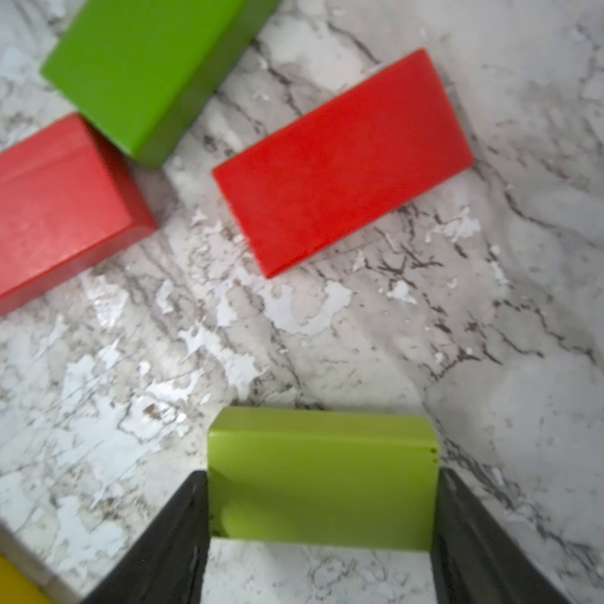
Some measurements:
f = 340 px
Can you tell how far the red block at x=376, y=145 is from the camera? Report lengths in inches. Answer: The depth is 3.4in.
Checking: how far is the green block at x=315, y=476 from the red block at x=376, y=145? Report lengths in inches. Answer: ~3.2in
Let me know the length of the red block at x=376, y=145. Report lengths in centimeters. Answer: Looks like 5.9cm.
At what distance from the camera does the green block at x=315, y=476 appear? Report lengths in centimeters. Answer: The green block at x=315, y=476 sits about 8.8cm away.
